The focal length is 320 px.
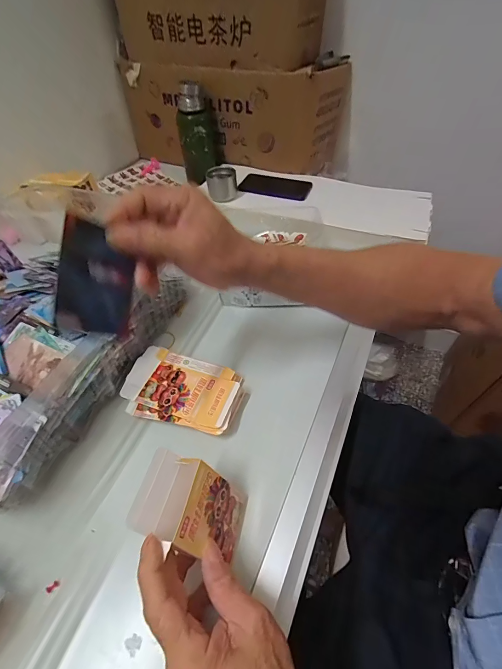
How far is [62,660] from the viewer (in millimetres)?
272

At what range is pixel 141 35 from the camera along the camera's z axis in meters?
0.746

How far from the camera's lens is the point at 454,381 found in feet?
3.358

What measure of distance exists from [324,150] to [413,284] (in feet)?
2.515

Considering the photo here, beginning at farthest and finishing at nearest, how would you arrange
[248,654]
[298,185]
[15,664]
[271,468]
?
[298,185], [271,468], [15,664], [248,654]

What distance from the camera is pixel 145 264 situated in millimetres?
274

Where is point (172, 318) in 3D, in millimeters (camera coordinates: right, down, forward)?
(-127, -26, 525)

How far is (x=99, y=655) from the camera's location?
275 millimetres

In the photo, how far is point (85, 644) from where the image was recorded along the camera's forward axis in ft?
0.915

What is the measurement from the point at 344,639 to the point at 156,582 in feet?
0.785

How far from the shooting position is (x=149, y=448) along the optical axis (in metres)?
0.389

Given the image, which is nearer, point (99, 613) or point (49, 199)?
point (99, 613)

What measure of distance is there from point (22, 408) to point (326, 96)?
948mm

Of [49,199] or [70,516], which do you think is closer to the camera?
[70,516]

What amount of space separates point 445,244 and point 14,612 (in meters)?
0.848

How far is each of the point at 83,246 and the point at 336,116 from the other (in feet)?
3.166

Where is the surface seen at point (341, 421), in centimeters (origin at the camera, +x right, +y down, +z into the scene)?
(13.6, 13.0, 48.6)

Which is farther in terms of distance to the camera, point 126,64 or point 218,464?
point 126,64

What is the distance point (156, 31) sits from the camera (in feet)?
2.383

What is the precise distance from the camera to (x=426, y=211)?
2.706 ft

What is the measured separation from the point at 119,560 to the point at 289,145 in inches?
42.95

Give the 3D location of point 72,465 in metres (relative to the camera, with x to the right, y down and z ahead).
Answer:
(-0.207, 0.152, 0.375)

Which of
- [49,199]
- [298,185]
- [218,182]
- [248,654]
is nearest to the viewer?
[248,654]
